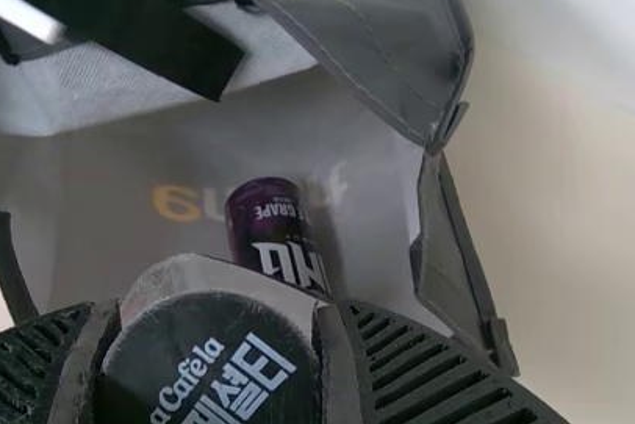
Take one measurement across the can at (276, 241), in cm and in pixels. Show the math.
True span ≈ 5.0 cm
Opposite edges: (231, 252), (310, 233)
Span in the image = sqrt((310 - 231)^2 + (252 - 233)^2) = 81 px
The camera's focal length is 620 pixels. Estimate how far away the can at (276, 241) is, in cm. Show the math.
Depth = focal length * true span / span in the image = 620 * 5.0 / 81 = 38.3 cm
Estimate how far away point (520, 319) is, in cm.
38.8
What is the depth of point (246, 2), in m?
0.208
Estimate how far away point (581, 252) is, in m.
0.403
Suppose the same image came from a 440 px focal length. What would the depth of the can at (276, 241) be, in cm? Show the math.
Depth = focal length * true span / span in the image = 440 * 5.0 / 81 = 27.2 cm
